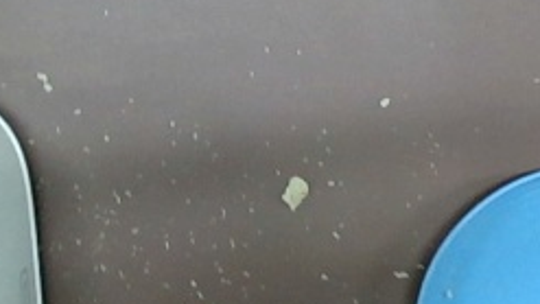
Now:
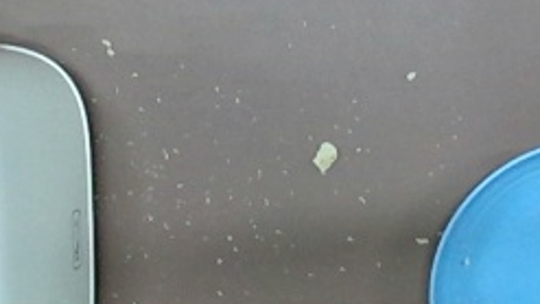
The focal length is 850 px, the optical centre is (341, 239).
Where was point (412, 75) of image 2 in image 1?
[385, 101]
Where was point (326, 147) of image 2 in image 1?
[296, 182]
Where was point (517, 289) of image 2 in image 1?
out of view
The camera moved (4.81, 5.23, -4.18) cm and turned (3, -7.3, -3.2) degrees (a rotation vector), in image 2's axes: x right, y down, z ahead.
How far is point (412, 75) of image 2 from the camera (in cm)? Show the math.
Match in image 1: (385, 101)
Lens distortion: small
Corrected for the turn = (385, 101) rotated by (-3, 7.3, 3.2) degrees = (501, 150)
Disparity in x = 501 - 412 = 89 px
Pixels from centre = 501 - 341 = 160 px
Depth = (focal length · move right - pixels from centre · move ahead) / disparity = (850 · 4.81 - 160 · (-4.18)) / 89 = (4088.5 - (-668.8)) / 89 = 4757.3 / 89 = 53.5 cm
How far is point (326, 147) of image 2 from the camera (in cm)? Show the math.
Match in image 1: (296, 182)
Lens distortion: small
Corrected for the turn = (296, 182) rotated by (-3, 7.3, 3.2) degrees = (406, 227)
Disparity in x = 406 - 326 = 80 px
Pixels from centre = 406 - 341 = 65 px
Depth = (focal length · move right - pixels from centre · move ahead) / disparity = (850 · 4.81 - 65 · (-4.18)) / 80 = (4088.5 - (-271.7)) / 80 = 4360.2 / 80 = 54.5 cm
